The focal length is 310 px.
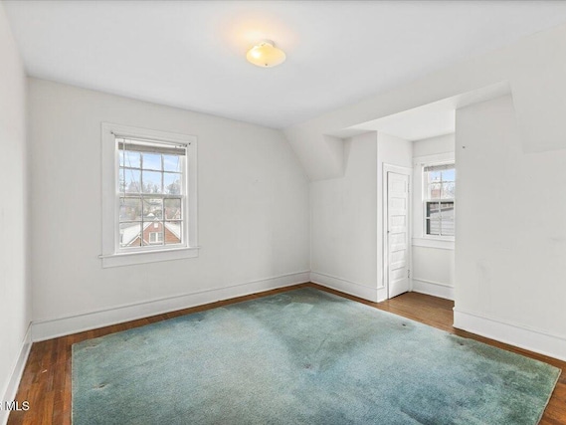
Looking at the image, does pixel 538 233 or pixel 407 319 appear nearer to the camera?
pixel 538 233

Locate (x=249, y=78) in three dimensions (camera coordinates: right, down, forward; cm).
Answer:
(-33, -134, 308)

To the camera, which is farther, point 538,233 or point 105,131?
point 105,131

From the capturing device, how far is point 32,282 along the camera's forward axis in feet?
10.2

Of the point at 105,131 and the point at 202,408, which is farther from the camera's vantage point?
the point at 105,131

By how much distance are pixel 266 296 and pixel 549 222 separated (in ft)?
11.2

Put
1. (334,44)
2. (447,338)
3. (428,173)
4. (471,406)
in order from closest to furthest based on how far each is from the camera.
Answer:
(471,406)
(334,44)
(447,338)
(428,173)

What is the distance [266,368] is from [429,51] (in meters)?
2.94

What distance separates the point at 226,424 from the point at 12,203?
7.32 ft

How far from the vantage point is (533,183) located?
108 inches

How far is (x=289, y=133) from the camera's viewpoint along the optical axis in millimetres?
4890

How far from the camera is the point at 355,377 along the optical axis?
2.38m

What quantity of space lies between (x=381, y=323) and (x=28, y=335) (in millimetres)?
3497

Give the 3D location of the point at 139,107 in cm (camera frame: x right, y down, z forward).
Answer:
(-170, -124, 372)

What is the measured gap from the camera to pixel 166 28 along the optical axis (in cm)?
229

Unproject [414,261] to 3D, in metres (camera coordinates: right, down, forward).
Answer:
(2.06, 0.76, 4.73)

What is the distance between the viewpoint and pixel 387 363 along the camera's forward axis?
101 inches

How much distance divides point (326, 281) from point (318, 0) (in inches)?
156

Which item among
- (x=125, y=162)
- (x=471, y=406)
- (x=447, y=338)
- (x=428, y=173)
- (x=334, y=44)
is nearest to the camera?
(x=471, y=406)

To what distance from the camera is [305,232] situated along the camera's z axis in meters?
5.32

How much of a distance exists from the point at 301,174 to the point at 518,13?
356cm

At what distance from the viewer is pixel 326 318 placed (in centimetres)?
360

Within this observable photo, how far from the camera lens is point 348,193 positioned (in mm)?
4637
